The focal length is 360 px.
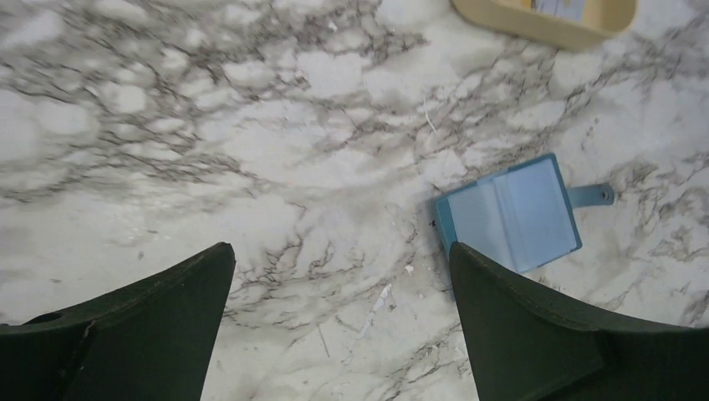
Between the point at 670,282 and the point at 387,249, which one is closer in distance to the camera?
the point at 387,249

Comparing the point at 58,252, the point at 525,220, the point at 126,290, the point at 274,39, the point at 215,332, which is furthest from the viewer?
the point at 525,220

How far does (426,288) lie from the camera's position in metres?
0.330

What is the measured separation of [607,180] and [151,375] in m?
0.447

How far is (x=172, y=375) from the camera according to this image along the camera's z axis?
0.321 feet

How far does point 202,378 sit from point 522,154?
1.124ft

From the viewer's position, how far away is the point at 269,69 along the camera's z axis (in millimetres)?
296

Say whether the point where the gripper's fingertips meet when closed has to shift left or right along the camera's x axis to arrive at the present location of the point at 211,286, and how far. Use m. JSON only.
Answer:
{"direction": "left", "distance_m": 0.043}

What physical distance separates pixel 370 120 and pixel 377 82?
0.116 ft

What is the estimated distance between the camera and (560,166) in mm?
374

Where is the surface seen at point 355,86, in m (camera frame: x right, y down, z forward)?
(-0.002, -0.103, 0.316)

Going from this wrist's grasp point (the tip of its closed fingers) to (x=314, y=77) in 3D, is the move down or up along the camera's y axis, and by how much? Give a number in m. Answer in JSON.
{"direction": "up", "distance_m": 0.127}

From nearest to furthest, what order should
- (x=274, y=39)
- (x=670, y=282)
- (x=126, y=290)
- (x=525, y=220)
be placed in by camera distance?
(x=126, y=290) < (x=274, y=39) < (x=525, y=220) < (x=670, y=282)

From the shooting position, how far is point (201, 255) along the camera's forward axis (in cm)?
12.3

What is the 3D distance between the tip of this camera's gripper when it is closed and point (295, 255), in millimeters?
158

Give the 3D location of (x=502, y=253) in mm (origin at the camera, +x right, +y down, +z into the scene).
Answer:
(138, 47, 346)

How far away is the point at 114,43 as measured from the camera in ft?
0.872

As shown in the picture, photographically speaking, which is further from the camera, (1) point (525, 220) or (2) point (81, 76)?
(1) point (525, 220)

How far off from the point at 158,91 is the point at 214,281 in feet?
0.696

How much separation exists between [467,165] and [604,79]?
0.200 metres

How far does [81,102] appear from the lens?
25.9 cm

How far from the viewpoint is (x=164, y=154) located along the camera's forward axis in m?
0.273

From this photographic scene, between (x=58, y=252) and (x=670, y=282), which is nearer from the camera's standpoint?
(x=58, y=252)

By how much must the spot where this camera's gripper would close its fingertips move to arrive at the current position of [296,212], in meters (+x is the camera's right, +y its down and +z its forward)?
(-0.044, -0.012, 0.150)

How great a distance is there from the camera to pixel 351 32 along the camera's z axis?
0.315 metres

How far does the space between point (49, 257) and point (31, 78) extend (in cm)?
12.6

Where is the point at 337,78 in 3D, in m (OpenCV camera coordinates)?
(-0.018, -0.108, 0.311)
